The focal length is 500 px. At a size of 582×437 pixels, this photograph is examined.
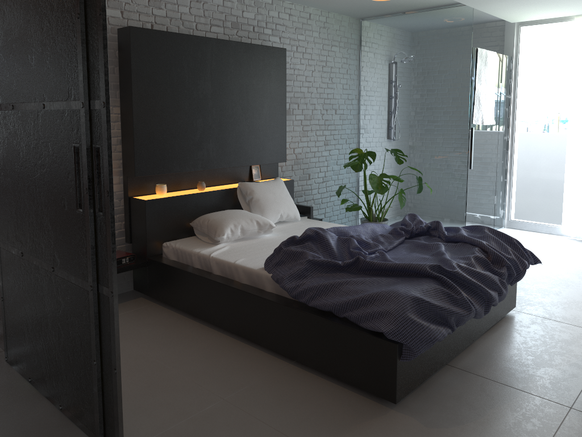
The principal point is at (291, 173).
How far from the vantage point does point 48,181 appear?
88.4 inches

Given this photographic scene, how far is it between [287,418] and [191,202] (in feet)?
6.87

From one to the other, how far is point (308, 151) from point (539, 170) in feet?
9.31

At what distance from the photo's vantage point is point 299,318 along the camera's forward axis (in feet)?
9.08

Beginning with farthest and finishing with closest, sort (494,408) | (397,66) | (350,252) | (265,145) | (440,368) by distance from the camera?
(397,66) → (265,145) → (350,252) → (440,368) → (494,408)

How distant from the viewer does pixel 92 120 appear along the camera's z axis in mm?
1966

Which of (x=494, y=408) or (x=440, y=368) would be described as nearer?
(x=494, y=408)

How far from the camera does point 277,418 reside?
7.65ft

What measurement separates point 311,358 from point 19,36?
217 centimetres

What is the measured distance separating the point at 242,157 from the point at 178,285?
56.8 inches

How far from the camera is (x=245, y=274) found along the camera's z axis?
3195 mm

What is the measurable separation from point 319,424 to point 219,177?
8.58 ft

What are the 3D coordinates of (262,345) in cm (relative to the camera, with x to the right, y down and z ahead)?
(-17, 102, 299)

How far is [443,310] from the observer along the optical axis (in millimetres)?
2513

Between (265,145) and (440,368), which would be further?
(265,145)

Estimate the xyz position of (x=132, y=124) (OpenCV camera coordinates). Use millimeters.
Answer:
(-1184, -363, 3743)

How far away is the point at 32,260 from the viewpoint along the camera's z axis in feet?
8.06

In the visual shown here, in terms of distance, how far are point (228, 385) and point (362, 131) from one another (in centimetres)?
411

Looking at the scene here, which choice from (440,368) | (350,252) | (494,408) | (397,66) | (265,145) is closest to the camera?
(494,408)

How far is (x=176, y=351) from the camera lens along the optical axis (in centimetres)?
299

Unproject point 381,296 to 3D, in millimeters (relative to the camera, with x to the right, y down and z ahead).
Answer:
(453, 618, 2523)

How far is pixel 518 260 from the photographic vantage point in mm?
3179

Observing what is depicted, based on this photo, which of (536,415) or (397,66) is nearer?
(536,415)
